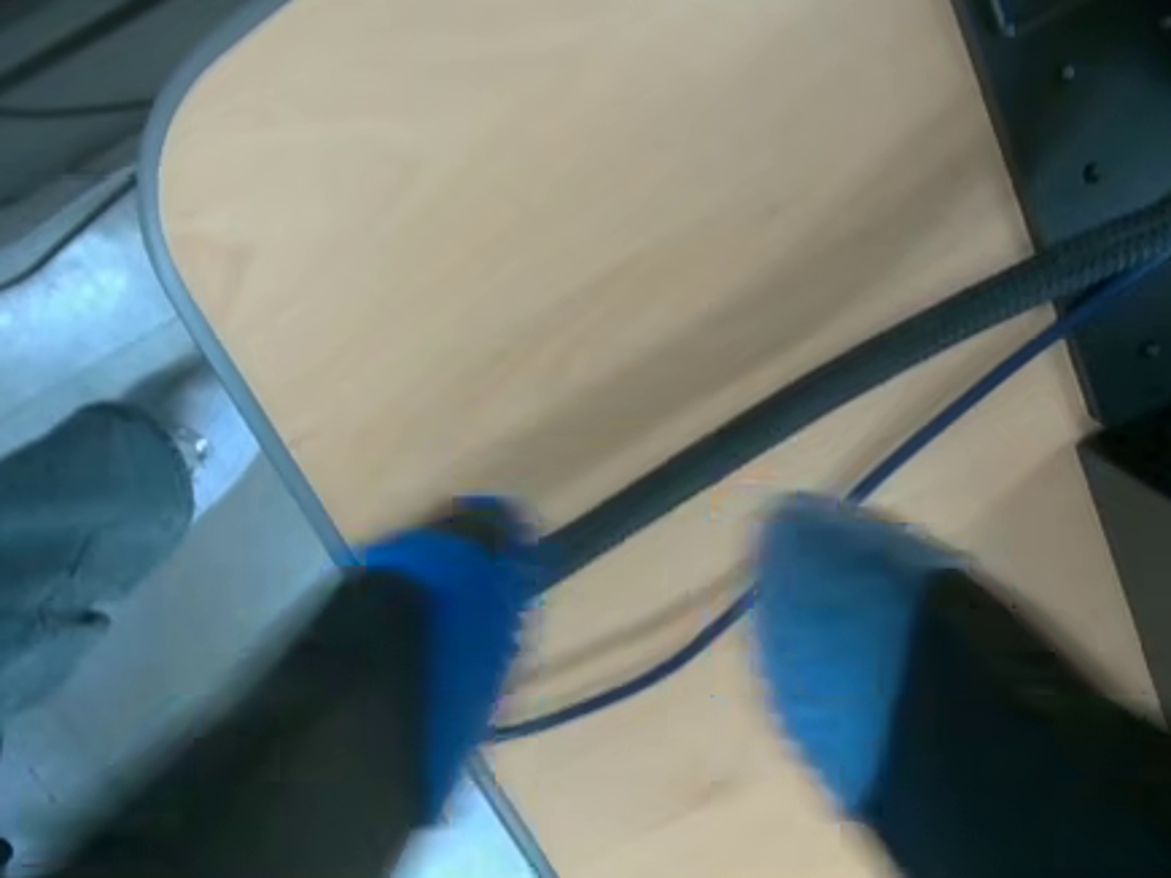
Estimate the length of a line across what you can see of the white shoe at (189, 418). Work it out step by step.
Real span ≈ 12.9 cm
Endpoints: (163, 373), (230, 487)
Span in the image = √((230 - 163)² + (487 - 373)²) = 132 px
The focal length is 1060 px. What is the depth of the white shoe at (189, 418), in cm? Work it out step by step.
Distance from the camera = focal length × real span / span in the image = 1060 × 12.9 / 132 = 103.6 cm
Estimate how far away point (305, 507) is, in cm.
35.1
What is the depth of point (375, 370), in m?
0.33
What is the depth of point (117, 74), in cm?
58.4
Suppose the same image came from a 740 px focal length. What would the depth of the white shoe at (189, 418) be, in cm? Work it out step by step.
Distance from the camera = focal length × real span / span in the image = 740 × 12.9 / 132 = 72.3 cm
